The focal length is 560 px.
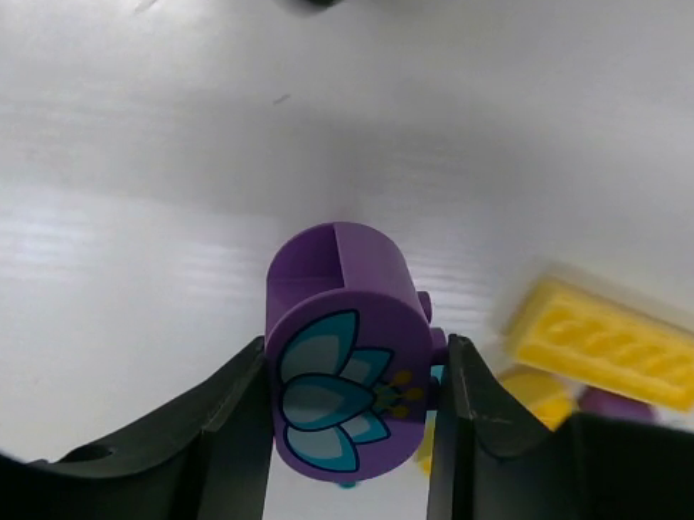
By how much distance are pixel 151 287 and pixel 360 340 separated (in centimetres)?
9.6

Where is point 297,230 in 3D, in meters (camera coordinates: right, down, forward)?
(-0.016, -0.009, 0.186)

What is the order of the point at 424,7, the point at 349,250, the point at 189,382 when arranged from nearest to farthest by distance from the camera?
the point at 349,250 < the point at 424,7 < the point at 189,382

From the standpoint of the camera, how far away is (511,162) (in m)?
0.186

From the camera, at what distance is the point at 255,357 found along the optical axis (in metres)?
0.125

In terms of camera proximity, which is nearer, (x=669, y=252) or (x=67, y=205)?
(x=67, y=205)

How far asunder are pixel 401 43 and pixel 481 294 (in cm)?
9.3

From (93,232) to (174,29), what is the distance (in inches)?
2.64

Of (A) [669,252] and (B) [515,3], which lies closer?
(B) [515,3]

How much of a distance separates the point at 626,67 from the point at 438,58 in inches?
2.42

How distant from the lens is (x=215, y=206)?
17.9cm

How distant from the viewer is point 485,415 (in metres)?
0.088

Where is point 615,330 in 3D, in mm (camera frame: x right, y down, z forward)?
(104, 27, 212)

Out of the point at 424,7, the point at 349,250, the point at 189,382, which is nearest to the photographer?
the point at 349,250

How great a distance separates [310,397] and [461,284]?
0.316 feet

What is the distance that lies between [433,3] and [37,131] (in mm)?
119

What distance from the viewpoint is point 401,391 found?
0.335 feet

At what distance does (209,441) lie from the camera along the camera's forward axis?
8.0cm

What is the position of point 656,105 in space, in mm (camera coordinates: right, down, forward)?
(102, -51, 184)

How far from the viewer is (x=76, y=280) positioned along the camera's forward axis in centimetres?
18.4

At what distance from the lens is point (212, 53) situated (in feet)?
0.526

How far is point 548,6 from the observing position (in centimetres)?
16.7

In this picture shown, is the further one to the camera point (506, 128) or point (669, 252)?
point (669, 252)
